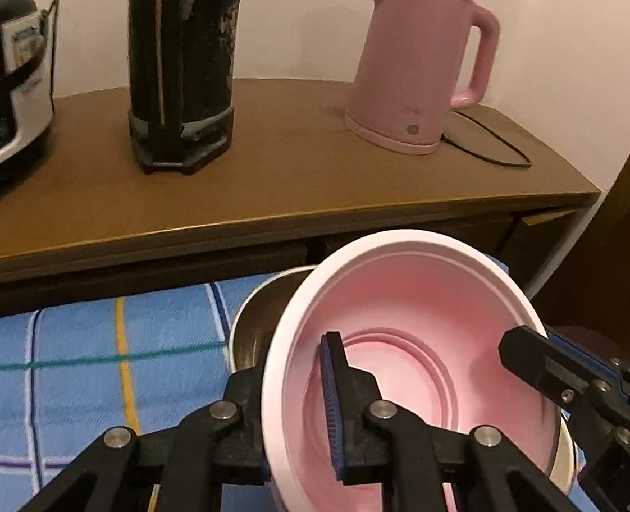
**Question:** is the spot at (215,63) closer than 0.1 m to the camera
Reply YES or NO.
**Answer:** NO

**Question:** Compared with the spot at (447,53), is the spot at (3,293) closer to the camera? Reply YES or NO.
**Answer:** YES

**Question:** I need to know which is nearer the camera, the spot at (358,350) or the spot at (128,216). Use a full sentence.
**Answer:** Between the spot at (358,350) and the spot at (128,216), the lens is nearest to the spot at (358,350).

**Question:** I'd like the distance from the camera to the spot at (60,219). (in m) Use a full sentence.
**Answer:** The z-distance from the camera to the spot at (60,219) is 0.235 m.

